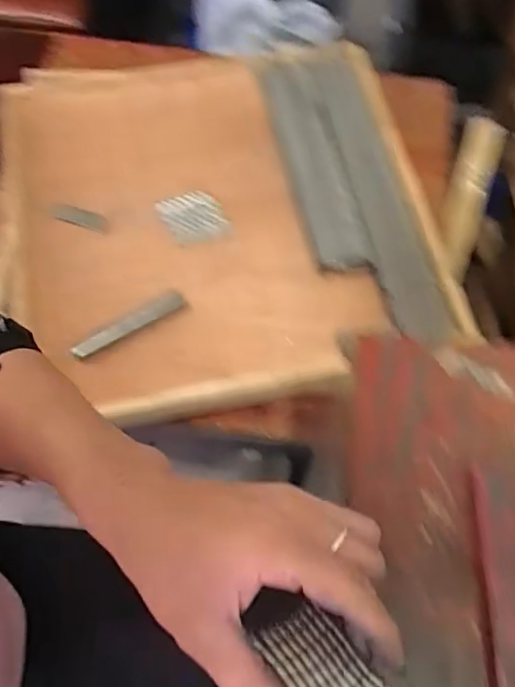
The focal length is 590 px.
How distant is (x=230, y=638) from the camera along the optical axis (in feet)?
0.728

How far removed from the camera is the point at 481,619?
0.260 meters

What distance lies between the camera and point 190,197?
2.000 ft

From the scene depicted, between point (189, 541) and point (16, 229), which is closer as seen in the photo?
point (189, 541)

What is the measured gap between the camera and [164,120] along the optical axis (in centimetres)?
65.3

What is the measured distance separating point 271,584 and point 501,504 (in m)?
0.130

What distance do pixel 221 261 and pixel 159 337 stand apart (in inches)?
3.91

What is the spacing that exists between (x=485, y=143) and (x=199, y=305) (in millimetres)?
385

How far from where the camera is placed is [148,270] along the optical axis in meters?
0.573

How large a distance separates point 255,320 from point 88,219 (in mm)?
205

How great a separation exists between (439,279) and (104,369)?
0.315 meters

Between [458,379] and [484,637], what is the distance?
132 mm

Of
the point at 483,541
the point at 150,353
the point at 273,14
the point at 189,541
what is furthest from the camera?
the point at 273,14

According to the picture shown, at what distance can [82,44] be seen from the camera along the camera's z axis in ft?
2.594

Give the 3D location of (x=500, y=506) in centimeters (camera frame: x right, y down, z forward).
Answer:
(11.8, 7.9, 27.7)

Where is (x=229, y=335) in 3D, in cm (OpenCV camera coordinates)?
(-2.6, -0.7, 54.9)

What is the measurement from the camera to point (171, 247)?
0.592 metres

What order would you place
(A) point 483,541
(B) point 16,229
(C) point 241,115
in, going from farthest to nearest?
(C) point 241,115 → (B) point 16,229 → (A) point 483,541

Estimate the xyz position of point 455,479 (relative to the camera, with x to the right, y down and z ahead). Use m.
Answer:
(0.100, 0.069, 0.291)

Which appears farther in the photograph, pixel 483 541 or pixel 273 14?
pixel 273 14

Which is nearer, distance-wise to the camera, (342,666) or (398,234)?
(342,666)

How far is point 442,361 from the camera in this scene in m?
0.330

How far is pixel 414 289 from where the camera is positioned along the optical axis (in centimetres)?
55.2
